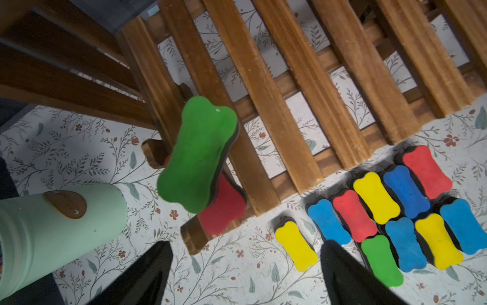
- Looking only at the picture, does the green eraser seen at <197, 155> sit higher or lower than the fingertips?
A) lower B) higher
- B
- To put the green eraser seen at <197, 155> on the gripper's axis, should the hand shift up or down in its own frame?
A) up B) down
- A
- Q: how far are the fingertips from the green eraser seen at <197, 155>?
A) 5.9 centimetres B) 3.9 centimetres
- A
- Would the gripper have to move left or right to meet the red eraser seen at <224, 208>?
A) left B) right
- A
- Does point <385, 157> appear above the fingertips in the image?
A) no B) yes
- B
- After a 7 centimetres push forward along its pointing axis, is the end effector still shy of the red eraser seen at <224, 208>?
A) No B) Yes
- A
